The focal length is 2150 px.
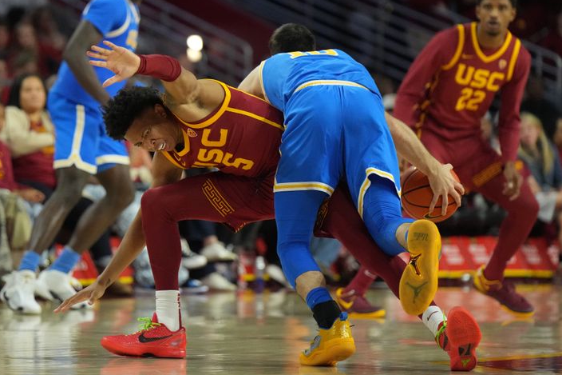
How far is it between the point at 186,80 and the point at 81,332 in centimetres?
315

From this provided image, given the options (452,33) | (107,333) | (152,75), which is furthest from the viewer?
(452,33)

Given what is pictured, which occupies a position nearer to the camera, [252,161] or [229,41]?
[252,161]

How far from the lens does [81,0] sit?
28.8 meters

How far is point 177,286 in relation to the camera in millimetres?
9682

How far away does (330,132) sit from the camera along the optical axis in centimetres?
902

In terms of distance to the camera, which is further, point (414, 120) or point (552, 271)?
point (552, 271)

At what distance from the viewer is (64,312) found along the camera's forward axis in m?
14.3

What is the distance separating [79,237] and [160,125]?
212 inches

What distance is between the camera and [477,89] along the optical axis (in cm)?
1380

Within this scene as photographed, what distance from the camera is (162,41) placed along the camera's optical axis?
2787 centimetres

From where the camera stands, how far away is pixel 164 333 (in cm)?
948

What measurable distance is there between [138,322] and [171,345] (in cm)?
323

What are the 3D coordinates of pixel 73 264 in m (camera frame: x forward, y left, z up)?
(14.32, 1.38, -0.51)

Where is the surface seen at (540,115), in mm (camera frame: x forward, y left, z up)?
(24636, -2971, 824)

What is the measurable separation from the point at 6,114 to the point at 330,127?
9.69m

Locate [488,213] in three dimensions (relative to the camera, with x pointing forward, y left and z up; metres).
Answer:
(22.11, -2.14, -0.26)

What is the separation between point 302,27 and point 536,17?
2011cm

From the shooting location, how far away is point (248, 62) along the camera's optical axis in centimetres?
2782

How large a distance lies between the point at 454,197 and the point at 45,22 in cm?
1586

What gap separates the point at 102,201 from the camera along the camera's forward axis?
14399 millimetres

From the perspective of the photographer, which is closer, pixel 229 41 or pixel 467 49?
pixel 467 49

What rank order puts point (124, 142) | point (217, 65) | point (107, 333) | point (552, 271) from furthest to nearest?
point (217, 65) → point (552, 271) → point (124, 142) → point (107, 333)
